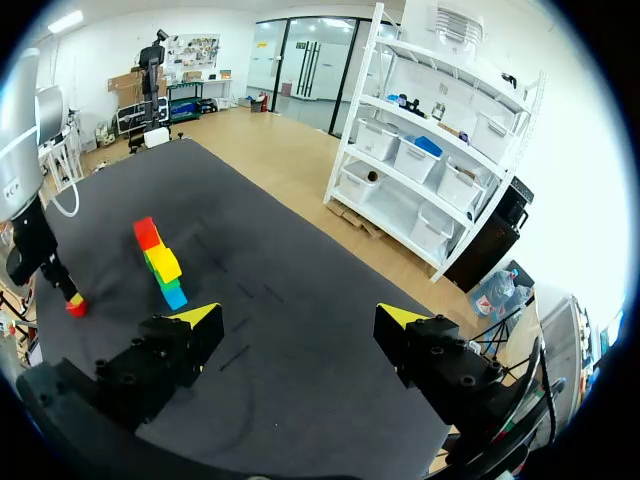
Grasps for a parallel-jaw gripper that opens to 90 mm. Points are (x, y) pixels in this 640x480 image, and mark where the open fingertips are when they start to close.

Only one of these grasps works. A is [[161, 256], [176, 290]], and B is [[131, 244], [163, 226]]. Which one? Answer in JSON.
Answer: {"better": "B", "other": "finger_hits_object"}

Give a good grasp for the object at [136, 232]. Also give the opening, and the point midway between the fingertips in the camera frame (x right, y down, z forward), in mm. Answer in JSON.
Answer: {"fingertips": [[131, 261], [173, 232]], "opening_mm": 80, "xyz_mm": [-218, 19, 241]}

